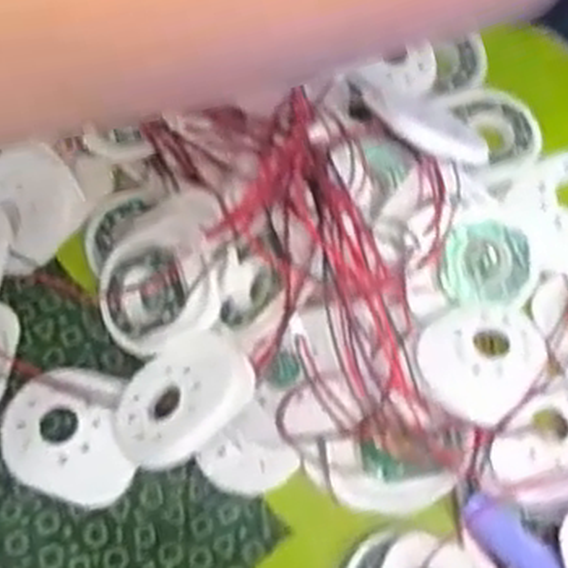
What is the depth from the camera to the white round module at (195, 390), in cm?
37.6
